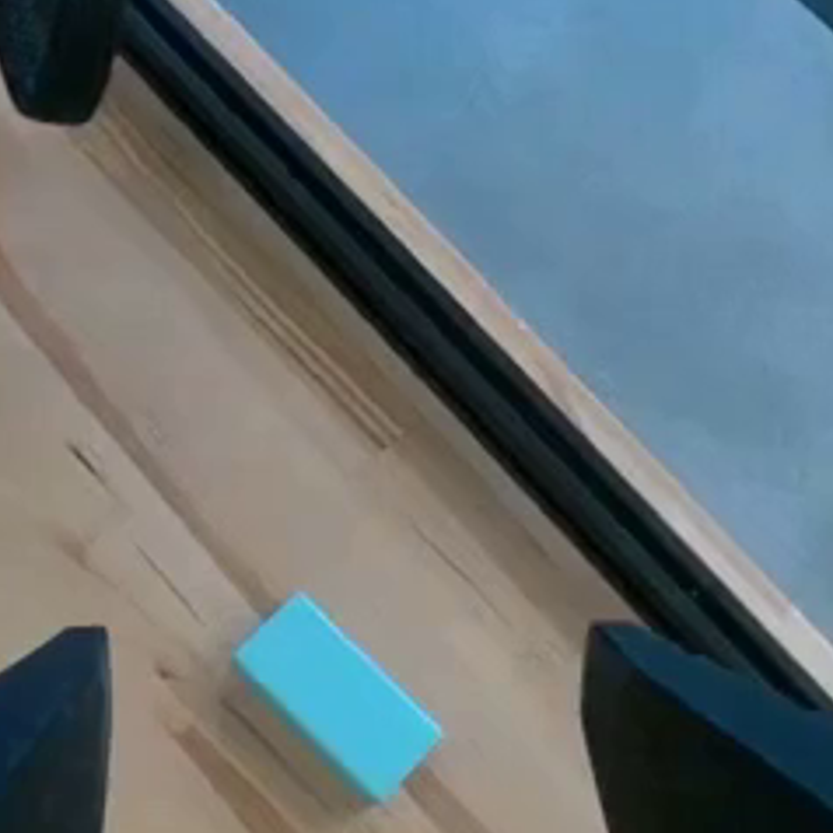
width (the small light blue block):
1.1 in
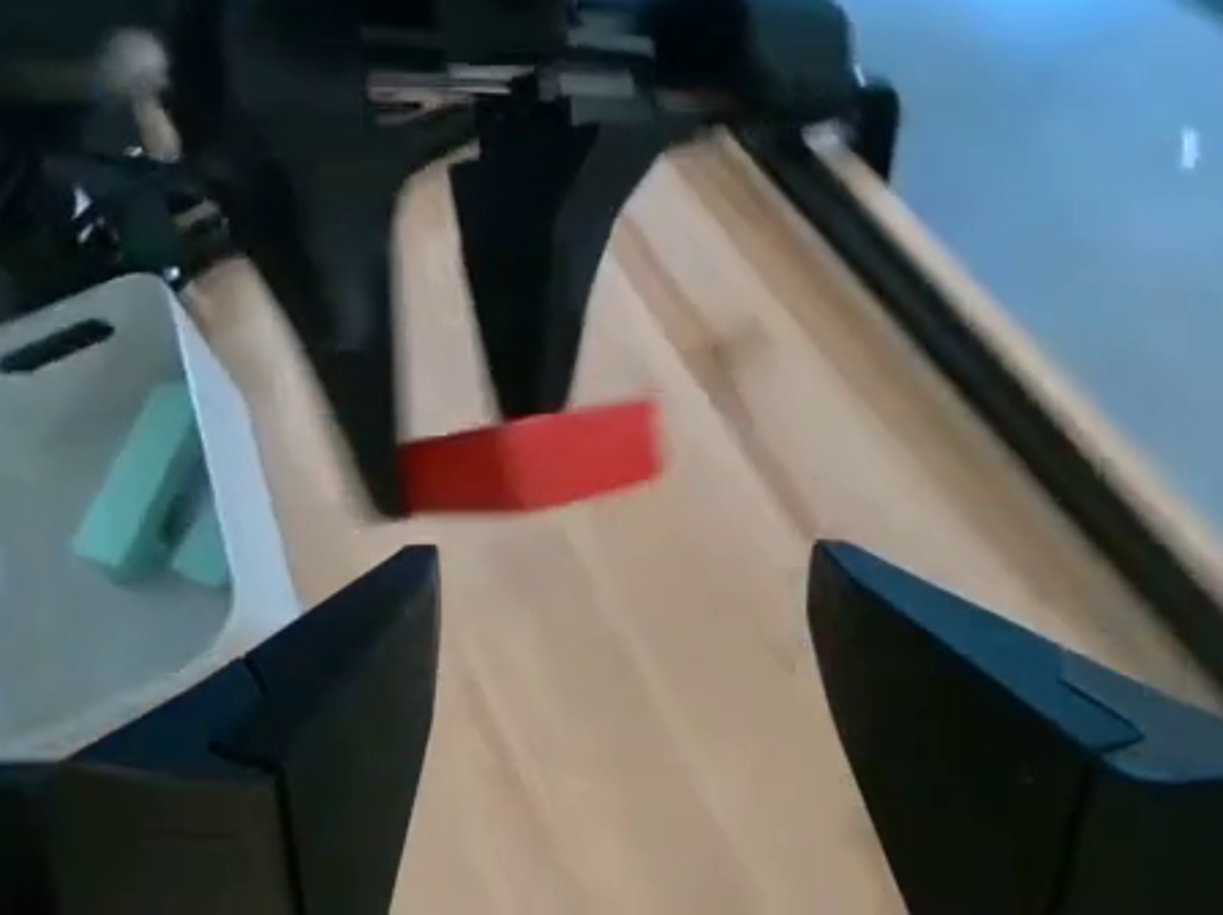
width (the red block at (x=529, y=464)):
0.5 in
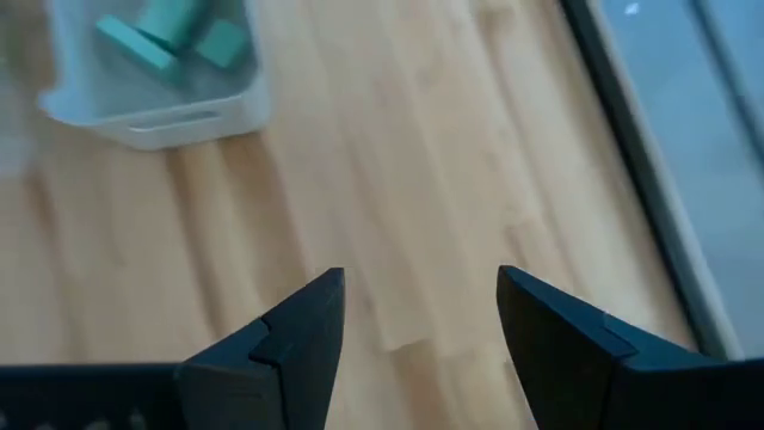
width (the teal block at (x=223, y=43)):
1.4 in
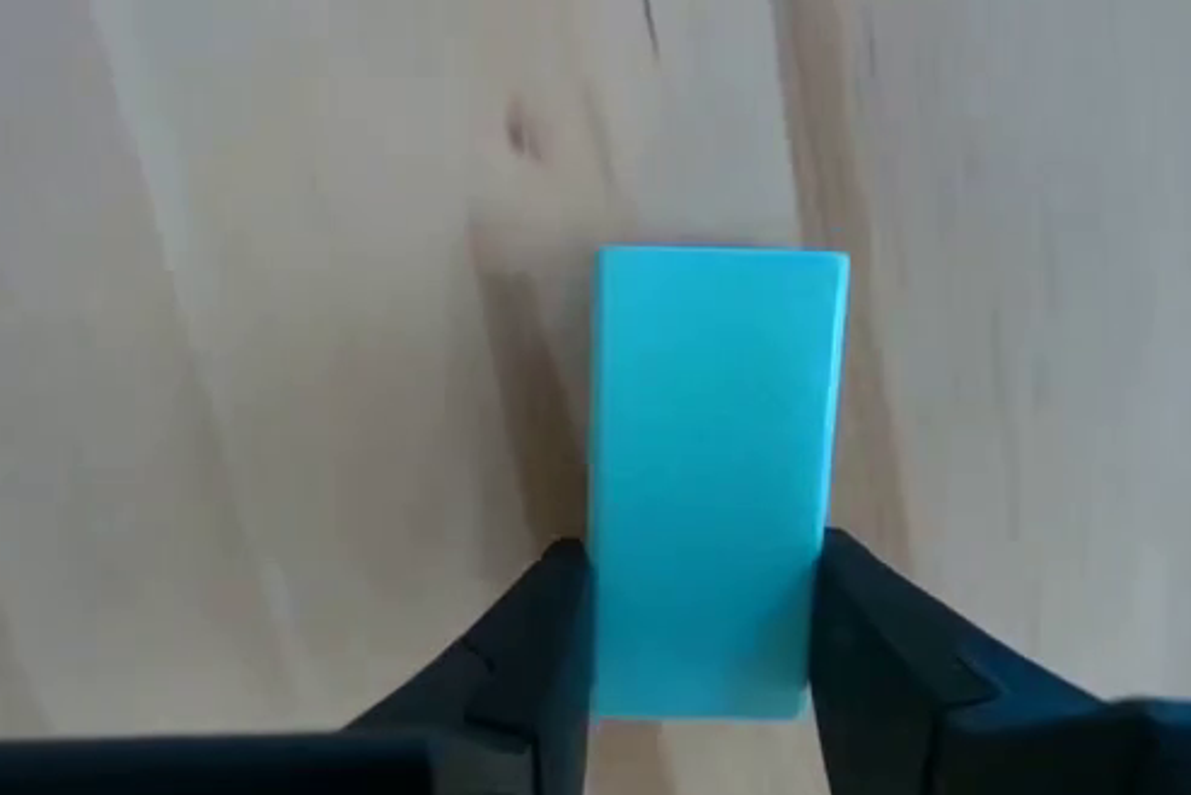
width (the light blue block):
1.1 in
